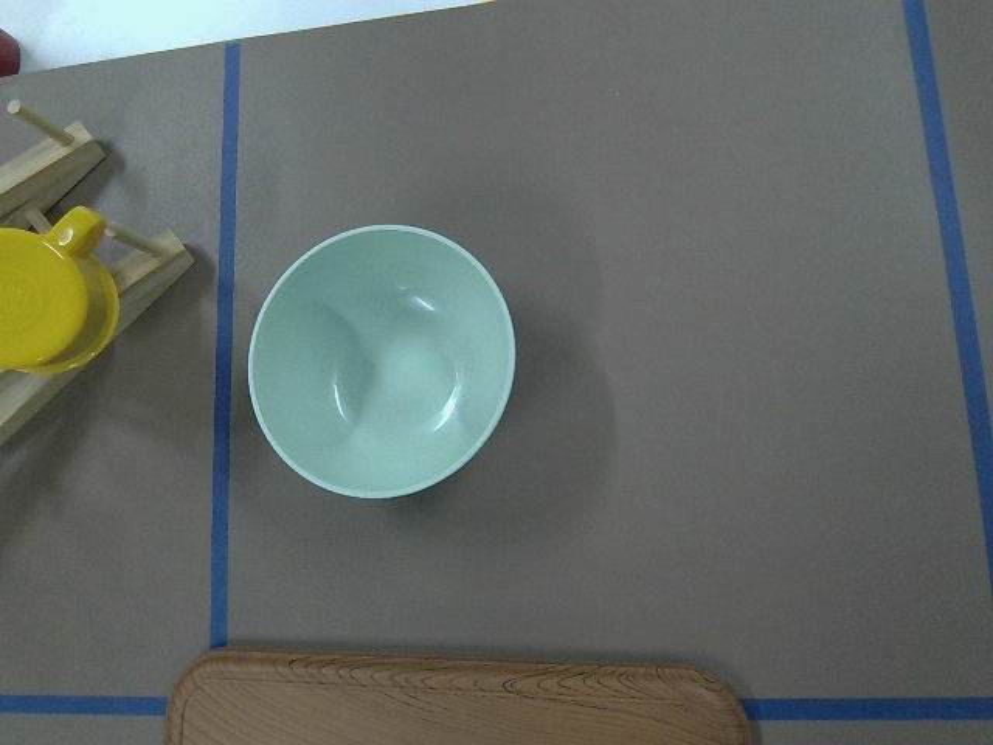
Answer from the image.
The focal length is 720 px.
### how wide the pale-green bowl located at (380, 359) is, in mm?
My estimate is 135 mm.

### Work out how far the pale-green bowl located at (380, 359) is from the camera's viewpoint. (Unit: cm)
I'd estimate 40.3 cm.

